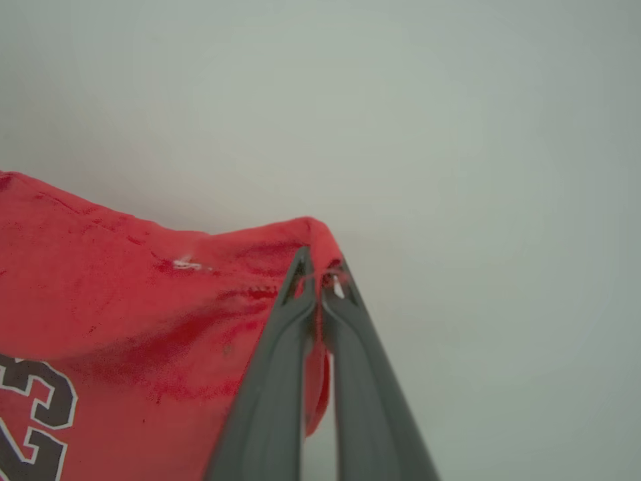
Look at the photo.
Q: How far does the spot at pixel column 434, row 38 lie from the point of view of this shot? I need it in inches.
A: 10
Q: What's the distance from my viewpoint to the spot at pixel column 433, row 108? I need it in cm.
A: 28
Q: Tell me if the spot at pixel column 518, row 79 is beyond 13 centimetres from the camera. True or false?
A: True
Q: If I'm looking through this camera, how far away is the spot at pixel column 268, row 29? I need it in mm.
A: 272
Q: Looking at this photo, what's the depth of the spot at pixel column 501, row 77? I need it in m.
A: 0.26
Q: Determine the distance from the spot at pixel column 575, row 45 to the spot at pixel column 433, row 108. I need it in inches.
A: 4
